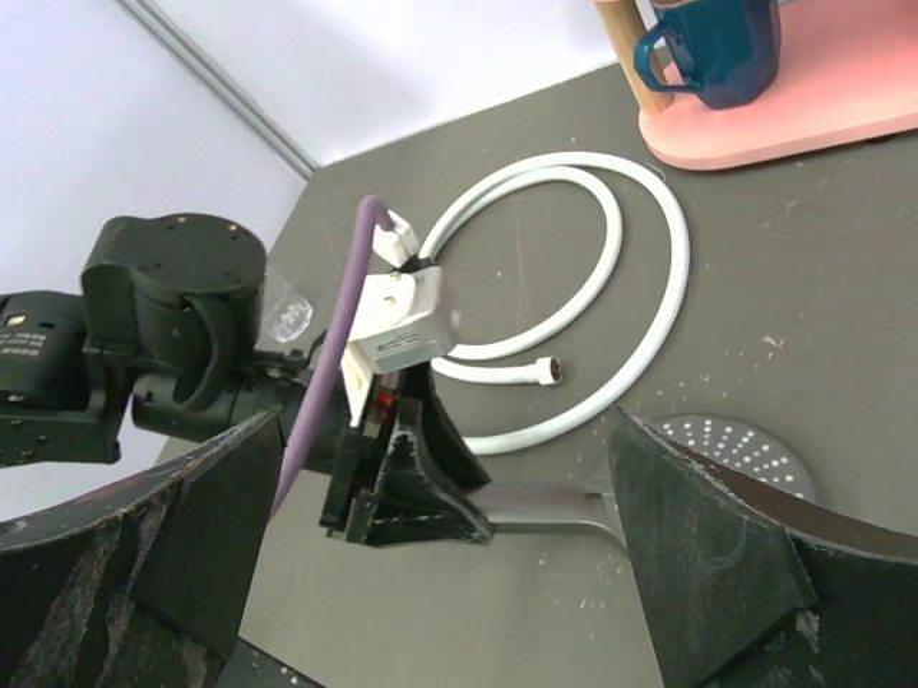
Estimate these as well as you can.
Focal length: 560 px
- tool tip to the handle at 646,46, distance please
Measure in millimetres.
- ~392 mm
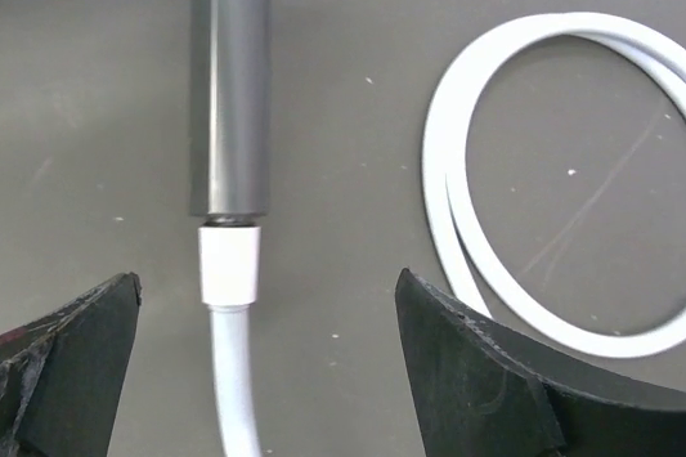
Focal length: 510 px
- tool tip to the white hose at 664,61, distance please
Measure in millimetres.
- ~389 mm
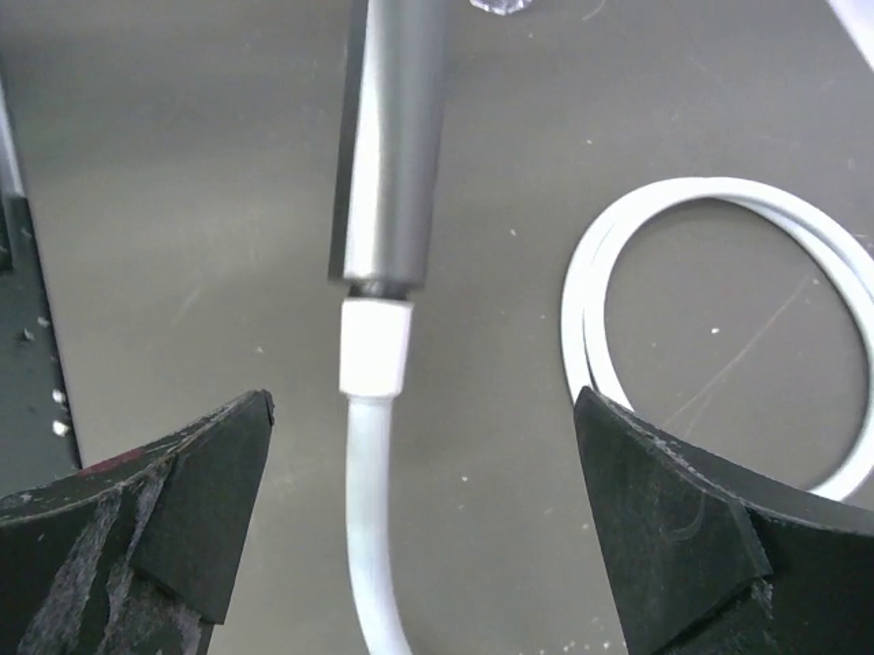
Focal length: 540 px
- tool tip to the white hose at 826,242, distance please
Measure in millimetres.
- ~397 mm
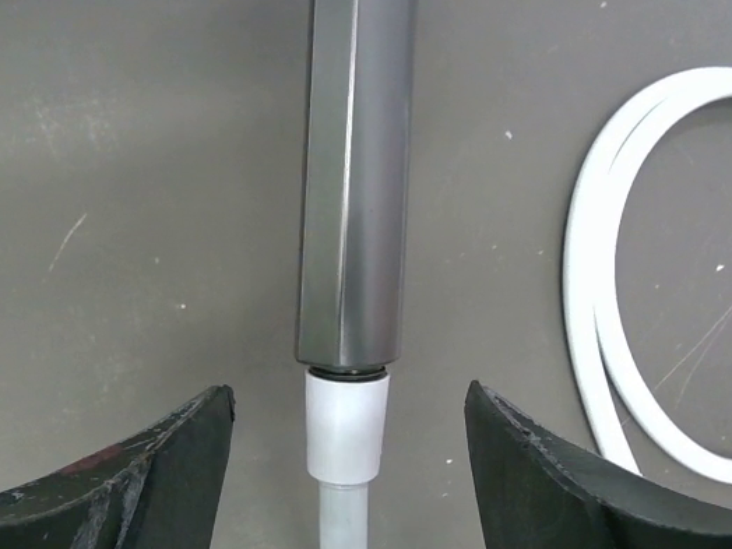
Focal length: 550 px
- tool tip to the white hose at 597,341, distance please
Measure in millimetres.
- ~181 mm
